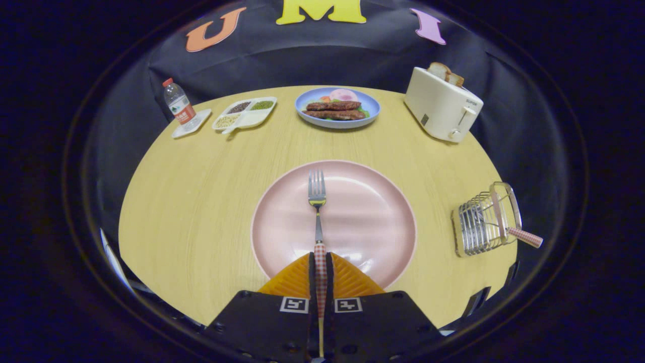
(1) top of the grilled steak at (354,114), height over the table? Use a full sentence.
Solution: Measured up from the table, the highest point of the grilled steak at (354,114) is at 3.7 cm.
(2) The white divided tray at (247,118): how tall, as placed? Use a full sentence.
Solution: In this pose, the height of the white divided tray at (247,118) is 1.6 cm.
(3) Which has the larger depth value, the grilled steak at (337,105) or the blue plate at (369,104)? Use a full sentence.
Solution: Of the grilled steak at (337,105) and the blue plate at (369,104), the one sitting further away is the blue plate.
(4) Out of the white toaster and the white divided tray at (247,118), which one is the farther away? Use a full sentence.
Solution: In terms of distance to the camera, between the white toaster and the white divided tray at (247,118) the larger belongs to the white divided tray.
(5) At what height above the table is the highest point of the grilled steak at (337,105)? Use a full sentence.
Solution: Measured up from the table, the highest point of the grilled steak at (337,105) is at 4.3 cm.
